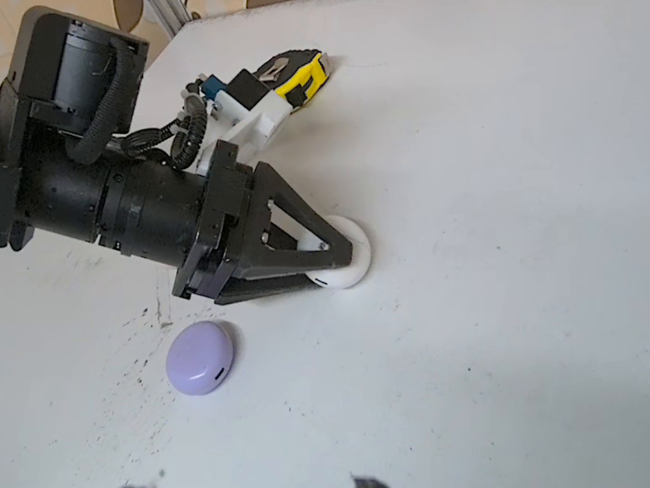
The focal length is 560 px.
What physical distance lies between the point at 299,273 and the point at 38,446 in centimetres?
23.7

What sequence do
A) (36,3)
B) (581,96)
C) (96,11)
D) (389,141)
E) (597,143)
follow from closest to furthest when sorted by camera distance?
(597,143) → (581,96) → (389,141) → (36,3) → (96,11)

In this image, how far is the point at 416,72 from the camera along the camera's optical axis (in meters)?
0.512

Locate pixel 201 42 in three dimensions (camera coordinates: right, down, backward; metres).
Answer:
(-0.176, -0.269, -0.762)

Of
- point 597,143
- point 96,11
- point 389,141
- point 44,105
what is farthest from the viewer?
point 96,11

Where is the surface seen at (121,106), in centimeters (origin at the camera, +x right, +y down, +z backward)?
(-12.0, -7.6, -30.9)

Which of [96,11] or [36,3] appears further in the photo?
[96,11]

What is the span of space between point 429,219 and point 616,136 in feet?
0.403

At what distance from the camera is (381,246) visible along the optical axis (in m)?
0.402

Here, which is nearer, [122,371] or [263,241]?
[263,241]

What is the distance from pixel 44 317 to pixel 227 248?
11.24 inches

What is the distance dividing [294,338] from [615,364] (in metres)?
0.179

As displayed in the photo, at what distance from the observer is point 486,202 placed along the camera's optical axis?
1.277ft

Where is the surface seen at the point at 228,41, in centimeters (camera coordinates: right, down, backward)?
(-13.0, -25.4, -72.3)

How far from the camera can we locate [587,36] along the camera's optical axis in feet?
1.475

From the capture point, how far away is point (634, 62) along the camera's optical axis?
41.6 centimetres

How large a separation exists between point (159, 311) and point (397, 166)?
0.220 metres

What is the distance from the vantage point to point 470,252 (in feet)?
1.212

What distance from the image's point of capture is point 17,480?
1.315ft

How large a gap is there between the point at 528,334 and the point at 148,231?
0.720 ft

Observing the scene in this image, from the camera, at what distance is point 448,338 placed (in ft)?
1.113

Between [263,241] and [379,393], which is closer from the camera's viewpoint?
[379,393]

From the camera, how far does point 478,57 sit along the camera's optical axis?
489mm
